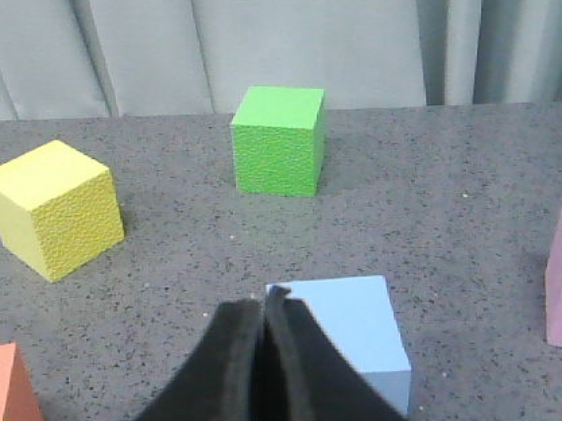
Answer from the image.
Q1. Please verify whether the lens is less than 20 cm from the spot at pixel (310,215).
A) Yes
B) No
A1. B

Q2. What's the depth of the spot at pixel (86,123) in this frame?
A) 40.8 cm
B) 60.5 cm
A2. B

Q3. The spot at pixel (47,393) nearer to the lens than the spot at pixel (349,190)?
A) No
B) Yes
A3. B

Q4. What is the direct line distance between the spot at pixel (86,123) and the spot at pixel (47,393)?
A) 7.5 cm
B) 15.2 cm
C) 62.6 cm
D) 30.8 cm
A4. D

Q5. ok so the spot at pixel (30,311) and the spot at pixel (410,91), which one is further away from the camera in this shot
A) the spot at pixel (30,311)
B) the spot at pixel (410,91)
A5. B

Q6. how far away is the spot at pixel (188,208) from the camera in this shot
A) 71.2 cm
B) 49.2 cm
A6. B

